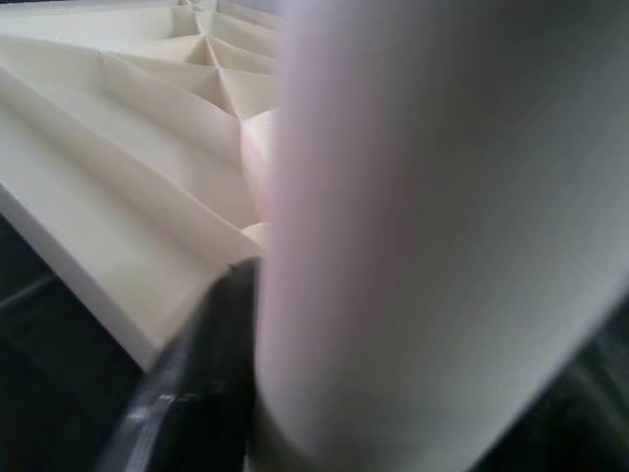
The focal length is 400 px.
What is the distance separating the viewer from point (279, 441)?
2.41 inches

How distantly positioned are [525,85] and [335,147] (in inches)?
0.94

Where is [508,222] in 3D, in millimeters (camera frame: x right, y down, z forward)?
(27, -1, 56)

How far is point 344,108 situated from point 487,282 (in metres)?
0.03

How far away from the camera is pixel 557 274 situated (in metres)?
0.06

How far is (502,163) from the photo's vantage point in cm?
5.2

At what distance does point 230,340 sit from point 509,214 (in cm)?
4.5

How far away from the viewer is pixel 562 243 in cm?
6.0

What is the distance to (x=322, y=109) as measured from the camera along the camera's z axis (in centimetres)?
5.1

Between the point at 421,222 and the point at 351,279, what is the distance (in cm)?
1.4

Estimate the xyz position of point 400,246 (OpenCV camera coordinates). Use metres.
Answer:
(0.012, 0.002, 0.056)

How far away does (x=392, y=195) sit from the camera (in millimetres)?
54

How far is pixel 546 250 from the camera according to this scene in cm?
6.0

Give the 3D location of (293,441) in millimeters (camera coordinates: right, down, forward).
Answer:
(-3, 32, 60)

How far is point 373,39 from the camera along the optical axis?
0.05 metres

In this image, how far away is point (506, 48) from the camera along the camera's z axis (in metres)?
0.04

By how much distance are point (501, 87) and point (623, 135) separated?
18 mm

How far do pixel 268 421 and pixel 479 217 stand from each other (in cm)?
4.4
